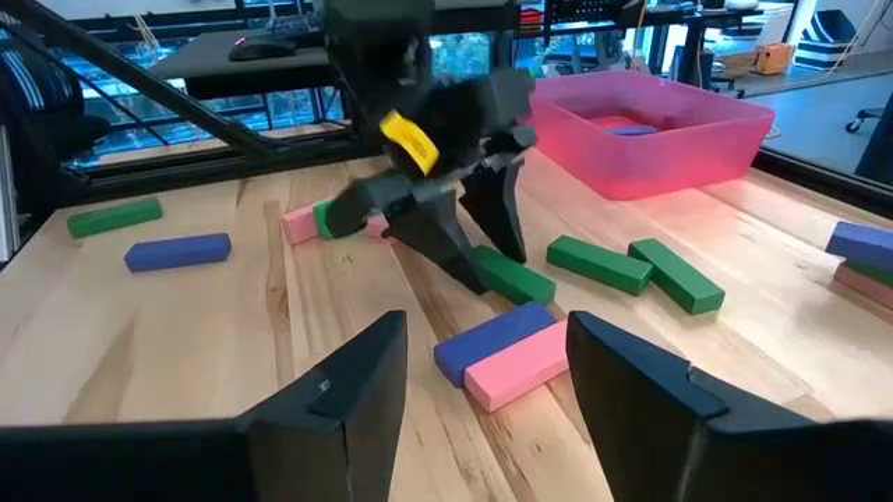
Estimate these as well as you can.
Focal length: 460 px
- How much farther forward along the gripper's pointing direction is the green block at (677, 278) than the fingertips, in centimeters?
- Estimated 18.7 centimeters.
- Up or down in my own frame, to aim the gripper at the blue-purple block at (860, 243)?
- For pointing at the blue-purple block at (860, 243), the required vertical shift in the end effector's frame is down.
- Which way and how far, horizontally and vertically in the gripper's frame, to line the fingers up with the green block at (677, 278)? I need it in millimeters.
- In the gripper's frame, pointing the fingers straight at the green block at (677, 278) calls for a shift of 138 millimeters to the right and 70 millimeters down.
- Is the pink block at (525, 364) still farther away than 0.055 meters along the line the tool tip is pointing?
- Yes.
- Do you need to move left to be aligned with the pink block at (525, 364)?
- No.
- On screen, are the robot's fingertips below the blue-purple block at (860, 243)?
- Yes.
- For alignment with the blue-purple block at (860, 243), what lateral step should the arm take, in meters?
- For the blue-purple block at (860, 243): 0.243 meters to the right.
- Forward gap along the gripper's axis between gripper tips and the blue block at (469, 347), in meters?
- Close to 0.129 meters.
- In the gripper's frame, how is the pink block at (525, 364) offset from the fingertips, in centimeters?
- The TCP reaches the pink block at (525, 364) after a tool-frame translation of 2.7 centimeters to the right, 9.0 centimeters down and 11.6 centimeters forward.
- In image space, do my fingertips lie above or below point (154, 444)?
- The fingertips appear above point (154, 444) in the photo.
